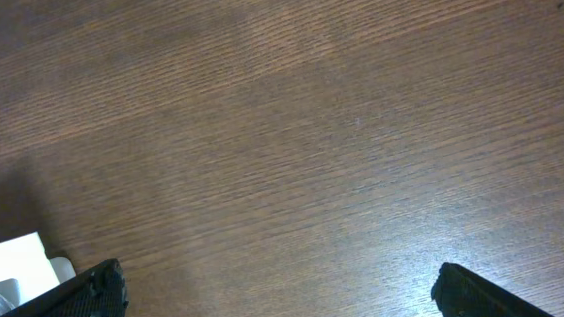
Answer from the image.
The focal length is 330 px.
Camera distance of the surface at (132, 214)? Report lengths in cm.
21.8
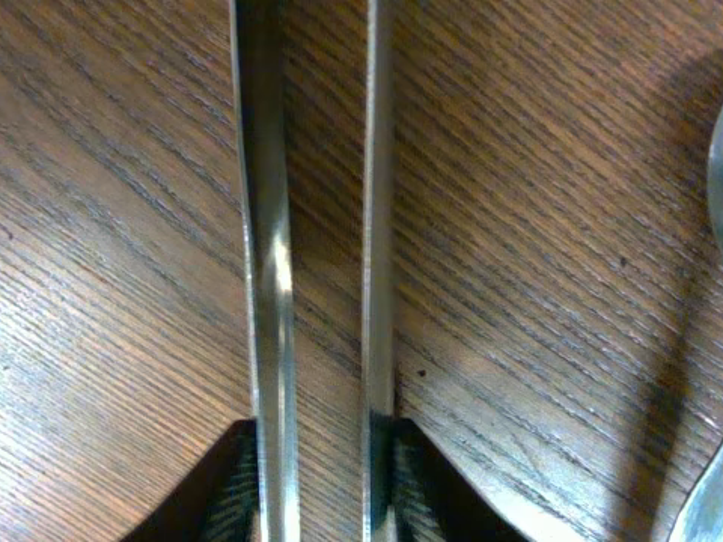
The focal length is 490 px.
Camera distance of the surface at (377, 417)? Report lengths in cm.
10.1
